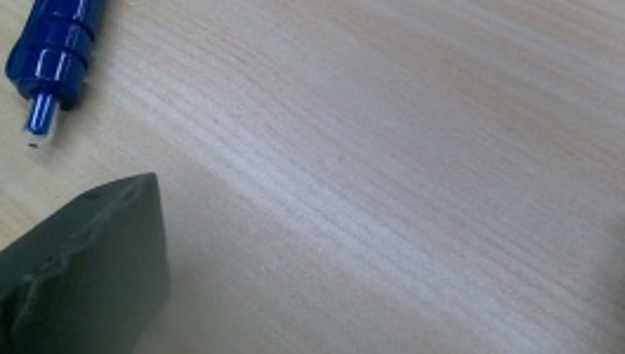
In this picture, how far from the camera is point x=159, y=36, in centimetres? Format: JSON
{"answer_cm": 13.1}
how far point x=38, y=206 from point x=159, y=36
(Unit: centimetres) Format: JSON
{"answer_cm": 4.8}
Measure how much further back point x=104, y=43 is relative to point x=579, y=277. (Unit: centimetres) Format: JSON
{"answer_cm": 3.5}
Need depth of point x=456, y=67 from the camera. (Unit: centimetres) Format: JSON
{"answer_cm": 12.0}
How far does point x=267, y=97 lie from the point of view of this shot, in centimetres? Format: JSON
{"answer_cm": 12.1}
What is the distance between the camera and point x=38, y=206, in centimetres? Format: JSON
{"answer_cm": 11.5}
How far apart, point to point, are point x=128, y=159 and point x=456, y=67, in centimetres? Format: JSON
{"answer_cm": 7.8}
